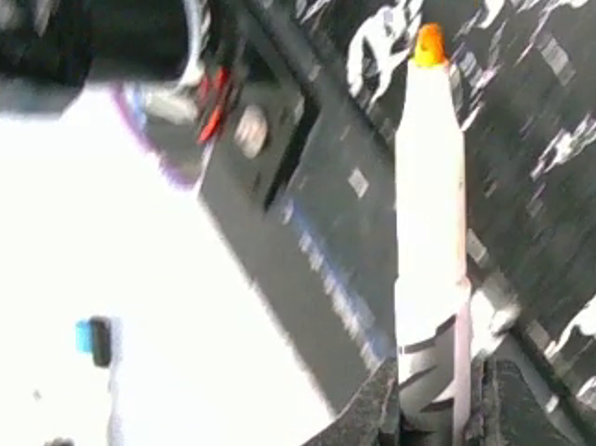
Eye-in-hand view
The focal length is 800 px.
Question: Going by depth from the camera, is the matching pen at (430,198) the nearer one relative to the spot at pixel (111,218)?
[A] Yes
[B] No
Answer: A

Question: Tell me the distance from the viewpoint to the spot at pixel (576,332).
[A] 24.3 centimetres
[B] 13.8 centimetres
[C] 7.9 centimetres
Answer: A

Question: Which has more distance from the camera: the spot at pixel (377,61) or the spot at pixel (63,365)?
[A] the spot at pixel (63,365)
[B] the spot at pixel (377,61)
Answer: A

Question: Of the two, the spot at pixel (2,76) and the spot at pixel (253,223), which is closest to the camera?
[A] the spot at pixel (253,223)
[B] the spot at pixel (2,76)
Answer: B

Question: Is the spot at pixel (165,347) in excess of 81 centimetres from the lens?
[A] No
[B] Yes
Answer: A

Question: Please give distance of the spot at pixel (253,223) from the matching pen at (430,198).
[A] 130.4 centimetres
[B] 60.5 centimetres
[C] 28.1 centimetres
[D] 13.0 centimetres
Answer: C

